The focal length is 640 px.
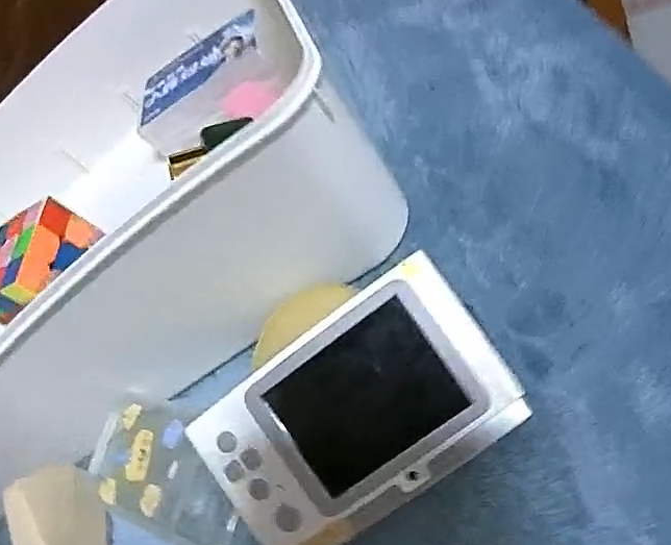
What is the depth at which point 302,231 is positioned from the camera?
212 mm

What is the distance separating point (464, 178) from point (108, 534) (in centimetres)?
20.3

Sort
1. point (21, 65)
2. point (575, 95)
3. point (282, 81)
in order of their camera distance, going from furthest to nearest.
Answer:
point (21, 65) > point (282, 81) > point (575, 95)

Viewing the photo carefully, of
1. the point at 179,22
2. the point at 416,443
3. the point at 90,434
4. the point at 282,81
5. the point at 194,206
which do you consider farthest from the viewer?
the point at 179,22

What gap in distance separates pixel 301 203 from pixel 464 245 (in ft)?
0.201

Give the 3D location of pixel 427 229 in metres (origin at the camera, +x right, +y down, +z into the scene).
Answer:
(0.034, -0.016, 0.238)

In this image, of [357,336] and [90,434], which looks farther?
[90,434]

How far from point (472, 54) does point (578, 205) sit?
10.8 centimetres

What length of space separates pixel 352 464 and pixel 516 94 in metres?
0.167

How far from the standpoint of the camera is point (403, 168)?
0.262 meters

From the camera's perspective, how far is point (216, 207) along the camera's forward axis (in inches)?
7.60

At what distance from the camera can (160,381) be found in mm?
248

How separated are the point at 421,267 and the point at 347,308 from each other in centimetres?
2.4

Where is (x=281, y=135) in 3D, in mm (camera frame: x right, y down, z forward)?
(-15, -39, 181)

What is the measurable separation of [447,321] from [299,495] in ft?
0.211

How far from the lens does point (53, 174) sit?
420 millimetres

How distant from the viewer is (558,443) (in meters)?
0.169

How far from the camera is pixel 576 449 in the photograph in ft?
0.543

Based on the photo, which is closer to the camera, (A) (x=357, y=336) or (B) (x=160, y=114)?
(A) (x=357, y=336)

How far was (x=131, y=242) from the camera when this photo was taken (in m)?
0.192

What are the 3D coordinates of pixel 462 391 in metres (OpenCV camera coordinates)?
(0.034, 0.032, 0.171)

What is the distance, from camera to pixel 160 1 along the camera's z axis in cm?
36.2

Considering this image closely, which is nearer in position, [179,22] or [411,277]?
[411,277]
